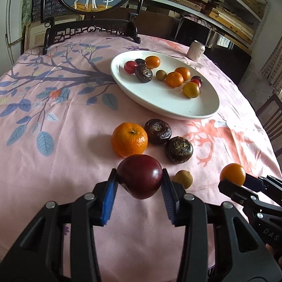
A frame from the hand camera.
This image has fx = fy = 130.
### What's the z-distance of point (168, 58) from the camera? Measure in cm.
32.8 cm

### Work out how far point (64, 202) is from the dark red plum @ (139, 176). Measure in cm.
9.8 cm

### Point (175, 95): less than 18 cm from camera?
nope

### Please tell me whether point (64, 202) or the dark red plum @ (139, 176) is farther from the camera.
point (64, 202)

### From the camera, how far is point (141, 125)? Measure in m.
0.207 m

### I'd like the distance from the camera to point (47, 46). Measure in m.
0.292 m

